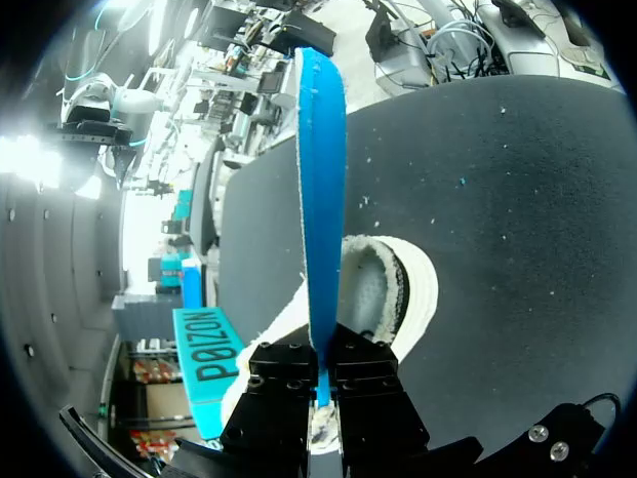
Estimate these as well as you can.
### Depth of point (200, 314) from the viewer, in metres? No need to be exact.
0.53

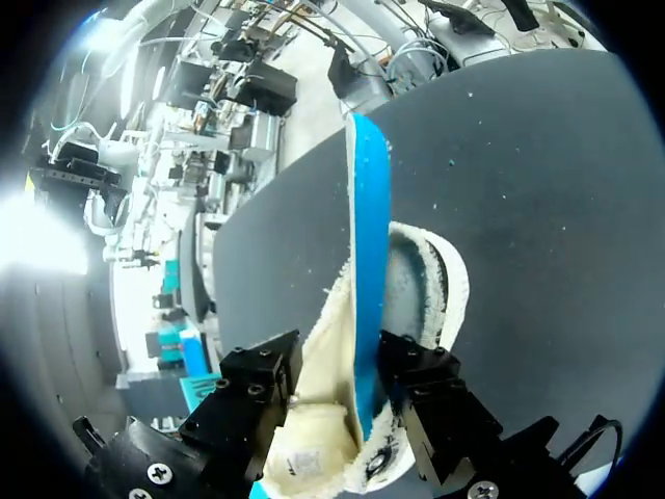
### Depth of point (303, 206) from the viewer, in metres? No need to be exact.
0.26

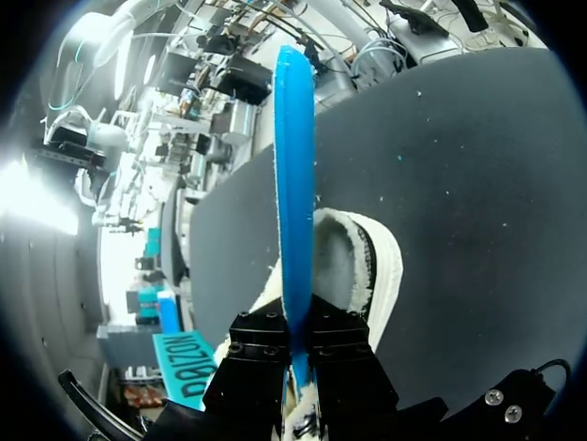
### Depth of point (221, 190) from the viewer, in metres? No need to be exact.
0.40

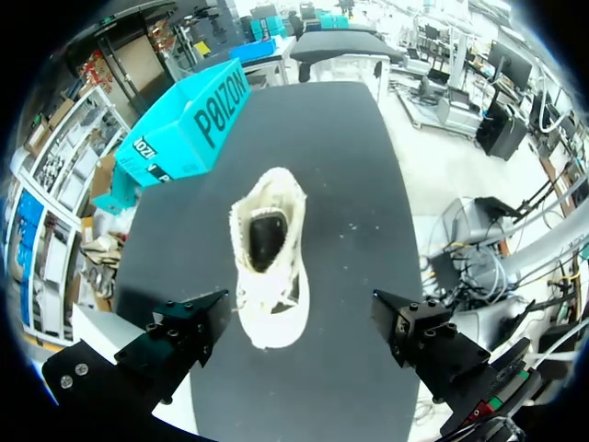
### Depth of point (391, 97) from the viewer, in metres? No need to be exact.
1.61

